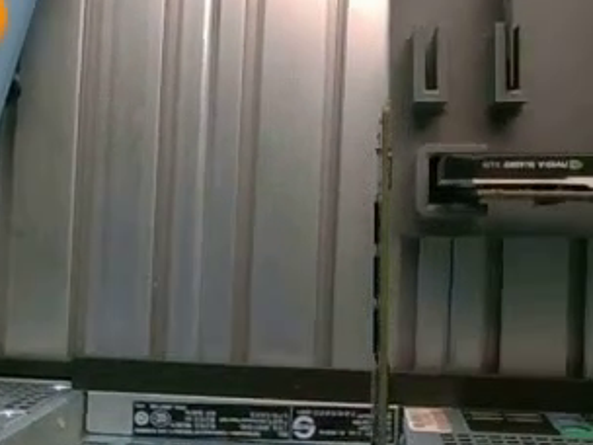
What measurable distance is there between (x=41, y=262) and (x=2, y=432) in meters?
0.106

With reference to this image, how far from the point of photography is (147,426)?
35.6cm

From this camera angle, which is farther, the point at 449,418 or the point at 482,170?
the point at 449,418

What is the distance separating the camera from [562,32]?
13.78 inches

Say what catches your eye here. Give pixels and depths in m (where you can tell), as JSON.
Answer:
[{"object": "ram", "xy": [381, 315]}, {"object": "grey holder", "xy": [582, 41], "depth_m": 0.349}]

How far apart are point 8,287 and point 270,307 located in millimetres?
126

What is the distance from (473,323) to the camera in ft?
1.181

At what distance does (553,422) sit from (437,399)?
2.00 inches

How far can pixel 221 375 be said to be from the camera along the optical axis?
1.165 feet

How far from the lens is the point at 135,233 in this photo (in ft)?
1.223

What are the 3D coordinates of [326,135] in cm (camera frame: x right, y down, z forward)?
(1.5, -4.2, 36.6)

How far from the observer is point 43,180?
0.378 meters

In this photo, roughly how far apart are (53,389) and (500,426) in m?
0.200

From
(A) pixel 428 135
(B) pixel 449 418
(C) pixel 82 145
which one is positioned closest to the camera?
(B) pixel 449 418

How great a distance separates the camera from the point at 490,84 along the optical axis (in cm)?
34.4

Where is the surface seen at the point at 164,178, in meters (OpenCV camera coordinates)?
(-0.062, -0.021, 0.373)

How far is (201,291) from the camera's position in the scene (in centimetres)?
36.9

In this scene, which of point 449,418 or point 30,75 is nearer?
point 449,418
